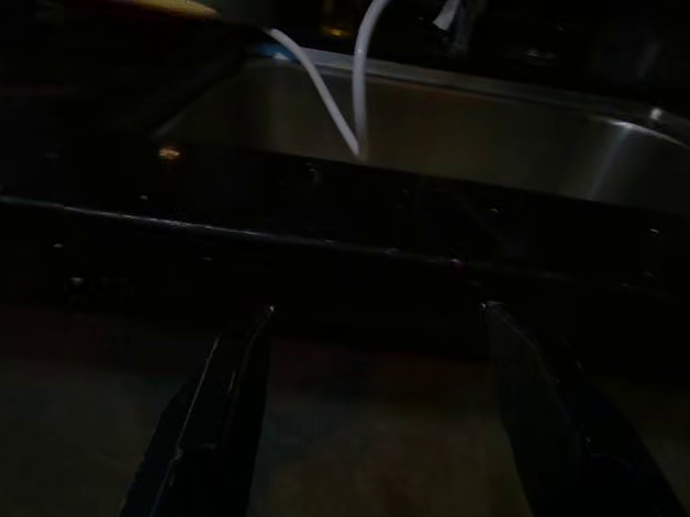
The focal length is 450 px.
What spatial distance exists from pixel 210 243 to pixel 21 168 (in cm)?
7.3

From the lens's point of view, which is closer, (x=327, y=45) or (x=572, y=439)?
(x=572, y=439)

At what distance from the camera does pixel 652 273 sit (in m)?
0.16

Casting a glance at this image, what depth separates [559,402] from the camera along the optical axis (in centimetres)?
7.4

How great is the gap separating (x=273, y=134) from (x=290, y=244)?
0.44m

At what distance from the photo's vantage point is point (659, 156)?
0.51 m

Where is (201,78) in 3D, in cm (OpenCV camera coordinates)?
(-12.5, -15.9, 38.3)

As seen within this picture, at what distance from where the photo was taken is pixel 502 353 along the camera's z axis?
0.10 meters

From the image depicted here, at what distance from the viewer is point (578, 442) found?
0.225 feet

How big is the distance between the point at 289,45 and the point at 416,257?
1.539ft

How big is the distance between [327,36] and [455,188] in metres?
0.44

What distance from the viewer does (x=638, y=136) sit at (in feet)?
1.75

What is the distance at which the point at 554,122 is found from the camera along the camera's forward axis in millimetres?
564

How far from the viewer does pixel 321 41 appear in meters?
0.55

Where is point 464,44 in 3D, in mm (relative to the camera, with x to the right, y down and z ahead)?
(157, -282, 570)

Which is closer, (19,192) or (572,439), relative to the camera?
(572,439)

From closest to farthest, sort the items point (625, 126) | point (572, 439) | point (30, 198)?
1. point (572, 439)
2. point (30, 198)
3. point (625, 126)

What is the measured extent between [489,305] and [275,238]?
6.9cm

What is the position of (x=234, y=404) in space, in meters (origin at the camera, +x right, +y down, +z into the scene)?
(-0.019, 0.025, 0.075)

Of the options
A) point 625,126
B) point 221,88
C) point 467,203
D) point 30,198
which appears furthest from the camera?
point 625,126

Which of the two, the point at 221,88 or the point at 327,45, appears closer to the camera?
the point at 221,88

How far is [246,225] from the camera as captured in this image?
0.14 m

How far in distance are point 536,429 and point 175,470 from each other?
0.06m
